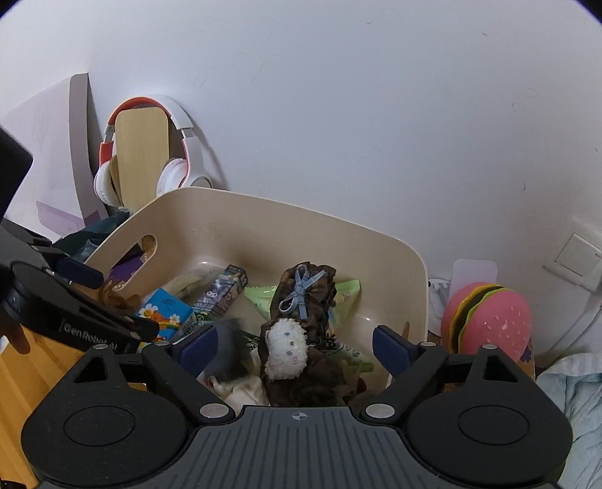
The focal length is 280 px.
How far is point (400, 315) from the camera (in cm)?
28.7
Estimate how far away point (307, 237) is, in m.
0.310
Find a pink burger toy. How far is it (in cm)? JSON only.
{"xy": [493, 320], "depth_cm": 22.1}
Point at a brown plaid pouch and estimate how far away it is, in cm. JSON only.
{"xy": [305, 297], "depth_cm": 23.4}
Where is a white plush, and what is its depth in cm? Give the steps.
Position in the image: (286, 348)
Edge pixels: (267, 349), (308, 350)
Size in pixels = √((308 − 267)² + (350 − 349)²) = 41 px
Physical size ≈ 2.9 cm
Depth = focal length × physical size / size in pixels = 280 × 2.9 / 41 = 19.8 cm
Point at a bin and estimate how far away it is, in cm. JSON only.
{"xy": [262, 203], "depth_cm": 29.6}
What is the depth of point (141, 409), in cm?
5.1
